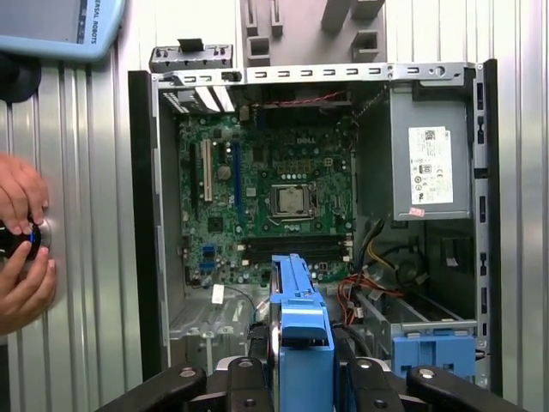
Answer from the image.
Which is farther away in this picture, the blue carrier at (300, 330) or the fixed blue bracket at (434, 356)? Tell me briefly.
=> It would be the fixed blue bracket.
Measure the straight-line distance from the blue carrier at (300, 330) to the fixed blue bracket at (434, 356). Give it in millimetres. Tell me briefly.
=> Straight line: 277mm.
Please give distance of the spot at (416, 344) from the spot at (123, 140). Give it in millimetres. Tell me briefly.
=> Best guess: 464mm.
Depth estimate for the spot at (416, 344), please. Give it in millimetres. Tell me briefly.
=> I'd say 336mm.
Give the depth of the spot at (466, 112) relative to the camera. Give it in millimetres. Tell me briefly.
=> The depth is 341mm.
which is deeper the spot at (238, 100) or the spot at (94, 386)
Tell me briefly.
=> The more distant is the spot at (94, 386).
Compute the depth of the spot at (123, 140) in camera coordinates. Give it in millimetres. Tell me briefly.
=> About 499mm from the camera.
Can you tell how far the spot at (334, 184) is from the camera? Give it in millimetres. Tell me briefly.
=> Maybe 484mm.
